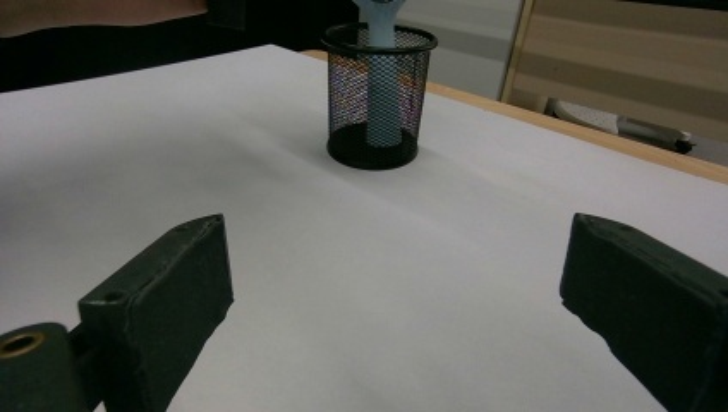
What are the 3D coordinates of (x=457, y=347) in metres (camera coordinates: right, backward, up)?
(0.046, -0.180, -0.068)

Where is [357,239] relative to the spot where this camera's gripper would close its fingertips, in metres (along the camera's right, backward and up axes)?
(-0.012, -0.129, -0.013)

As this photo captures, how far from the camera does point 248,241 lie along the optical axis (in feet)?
0.773

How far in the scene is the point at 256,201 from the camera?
0.886 feet

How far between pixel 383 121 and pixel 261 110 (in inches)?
6.93

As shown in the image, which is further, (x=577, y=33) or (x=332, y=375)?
(x=577, y=33)

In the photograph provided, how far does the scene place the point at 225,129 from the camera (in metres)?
0.366

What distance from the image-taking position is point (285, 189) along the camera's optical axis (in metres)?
0.285

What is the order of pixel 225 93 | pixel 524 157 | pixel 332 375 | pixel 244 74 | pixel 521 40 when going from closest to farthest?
pixel 332 375 → pixel 524 157 → pixel 225 93 → pixel 244 74 → pixel 521 40

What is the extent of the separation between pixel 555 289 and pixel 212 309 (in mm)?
195

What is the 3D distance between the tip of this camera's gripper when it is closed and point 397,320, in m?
0.094

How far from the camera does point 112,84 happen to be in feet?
1.484

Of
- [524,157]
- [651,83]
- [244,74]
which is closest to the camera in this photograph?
[524,157]

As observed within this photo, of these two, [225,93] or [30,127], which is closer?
[30,127]

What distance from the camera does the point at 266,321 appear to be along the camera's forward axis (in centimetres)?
18.8

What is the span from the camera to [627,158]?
13.54 inches

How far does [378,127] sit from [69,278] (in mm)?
221

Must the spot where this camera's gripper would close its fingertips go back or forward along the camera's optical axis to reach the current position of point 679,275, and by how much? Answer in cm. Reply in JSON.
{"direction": "back", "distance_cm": 4.8}

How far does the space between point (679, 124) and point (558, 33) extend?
1.516 feet

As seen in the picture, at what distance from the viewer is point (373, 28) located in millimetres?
297

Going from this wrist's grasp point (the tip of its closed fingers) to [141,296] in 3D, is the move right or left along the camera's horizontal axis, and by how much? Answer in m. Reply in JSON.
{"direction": "left", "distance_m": 0.045}

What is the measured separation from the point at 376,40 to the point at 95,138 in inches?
10.64

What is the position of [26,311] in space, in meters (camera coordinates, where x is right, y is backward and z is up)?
(-0.170, -0.187, -0.053)

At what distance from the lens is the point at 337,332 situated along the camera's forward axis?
185 mm

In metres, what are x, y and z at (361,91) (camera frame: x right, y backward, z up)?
(-0.001, -0.275, 0.085)

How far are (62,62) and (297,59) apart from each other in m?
0.630
